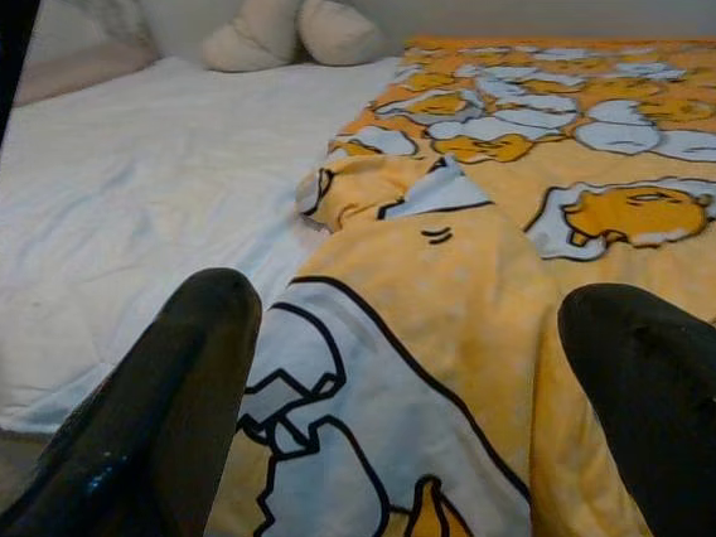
(1) How far away from the viewer does the spot at pixel (x=473, y=328) sit? Tell me briefly.
Solution: Measured from the camera, the spot at pixel (x=473, y=328) is 322 mm away.
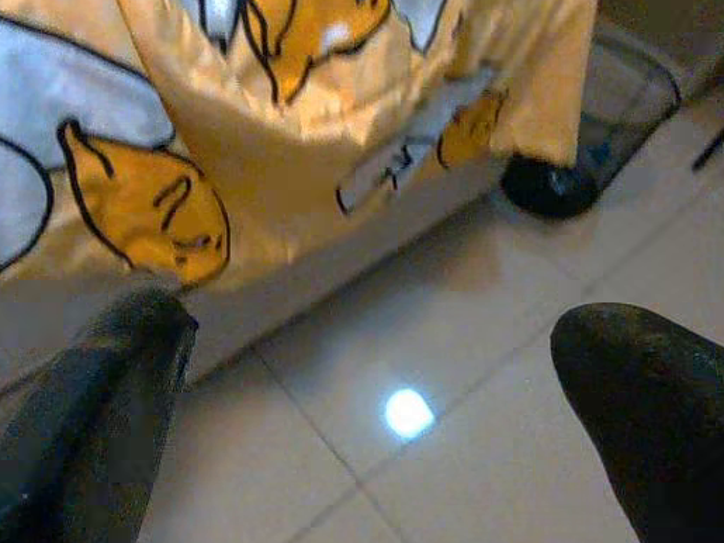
(2) How far away from the viewer does the spot at pixel (x=210, y=40) sit? Tell me briefly.
Solution: Measured from the camera, the spot at pixel (x=210, y=40) is 425 mm away.
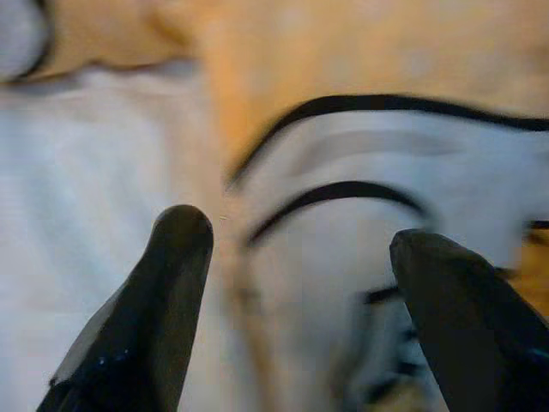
(3) How far away from the viewer does the spot at pixel (x=16, y=283) sit? Tell me briefly.
Solution: Measured from the camera, the spot at pixel (x=16, y=283) is 148 mm away.
